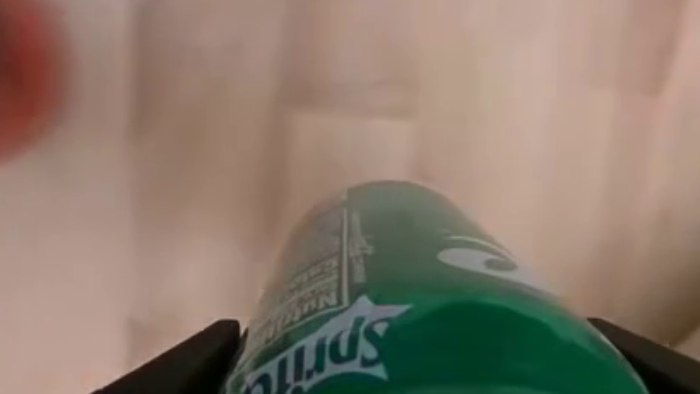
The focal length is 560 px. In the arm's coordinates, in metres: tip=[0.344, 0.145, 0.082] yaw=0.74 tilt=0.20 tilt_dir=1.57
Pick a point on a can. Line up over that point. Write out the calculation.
Can: at (445, 369)
Going straight down, the gripper lands at: (417, 340)
Offset right in the picture ≈ -0.008 m (measured in the arm's xy plane; from this camera angle, the point appears right of the landing spot)
Offset up in the picture ≈ 0.015 m (measured in the arm's xy plane; from this camera angle, the point appears below the landing spot)
Picture right, in the arm's axes = (cos(yaw), sin(yaw)) = (cos(0.74), sin(0.74)) = (0.738, 0.674)
Picture up, in the arm's axes = (-sin(yaw), cos(yaw)) = (-0.674, 0.738)
Move = offset right × picture right + offset up × picture up = -0.008 × (0.738, 0.674) + 0.015 × (-0.674, 0.738) = (-0.016, 0.006) m
Target = tip + move = (0.344, 0.145) + (-0.016, 0.006) = (0.328, 0.151) m
Length of the move = √((-0.016)² + 0.006²) = 0.017 m
Lined up already (within 0.02 m)? 0.017 < 0.02, so yes
